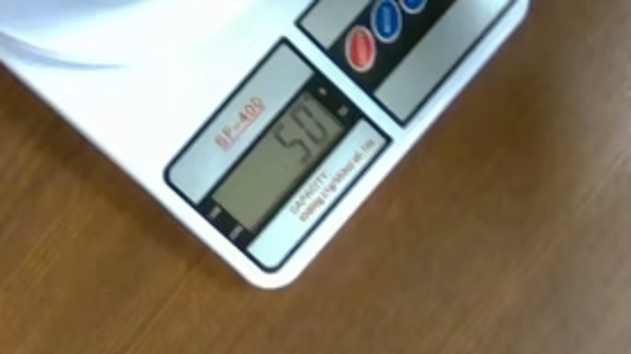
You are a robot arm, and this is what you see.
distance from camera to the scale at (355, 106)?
28 centimeters
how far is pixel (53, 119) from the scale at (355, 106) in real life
12 centimeters
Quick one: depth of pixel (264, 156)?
27 centimeters
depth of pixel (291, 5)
28 centimeters
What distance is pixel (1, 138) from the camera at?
28 centimeters
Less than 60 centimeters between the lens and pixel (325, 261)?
yes
